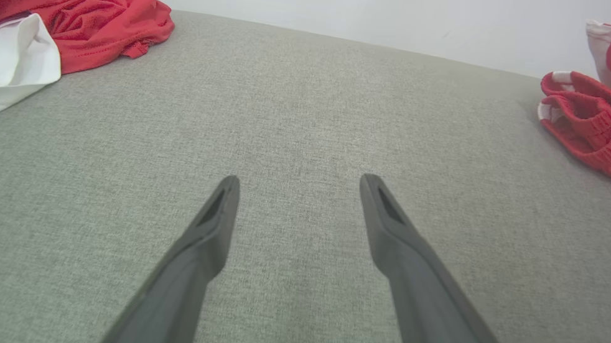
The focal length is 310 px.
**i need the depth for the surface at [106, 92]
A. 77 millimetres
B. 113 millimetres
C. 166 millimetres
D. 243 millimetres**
D

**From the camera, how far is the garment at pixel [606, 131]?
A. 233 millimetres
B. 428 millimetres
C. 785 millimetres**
A

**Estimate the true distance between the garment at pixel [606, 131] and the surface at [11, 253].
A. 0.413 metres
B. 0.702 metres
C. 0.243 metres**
A

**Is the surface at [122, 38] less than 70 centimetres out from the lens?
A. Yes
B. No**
A

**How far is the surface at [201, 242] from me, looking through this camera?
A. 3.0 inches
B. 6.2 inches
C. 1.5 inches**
A

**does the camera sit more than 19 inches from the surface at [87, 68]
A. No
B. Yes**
A

